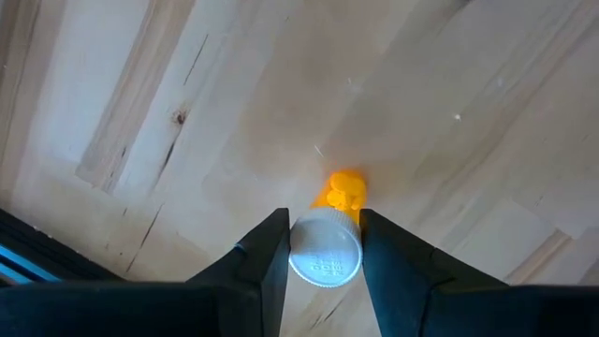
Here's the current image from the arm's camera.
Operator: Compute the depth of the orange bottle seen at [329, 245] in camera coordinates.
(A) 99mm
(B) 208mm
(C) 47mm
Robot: A
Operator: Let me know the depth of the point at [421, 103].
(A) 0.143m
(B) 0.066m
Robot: A
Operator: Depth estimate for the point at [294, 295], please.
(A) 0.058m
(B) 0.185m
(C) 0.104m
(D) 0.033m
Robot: B
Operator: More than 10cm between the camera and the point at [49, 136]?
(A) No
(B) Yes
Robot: B
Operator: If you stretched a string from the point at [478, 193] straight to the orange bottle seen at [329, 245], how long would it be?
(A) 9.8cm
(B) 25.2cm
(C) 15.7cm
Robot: A
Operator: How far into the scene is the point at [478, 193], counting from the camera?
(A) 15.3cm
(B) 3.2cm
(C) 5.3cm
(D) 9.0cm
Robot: A
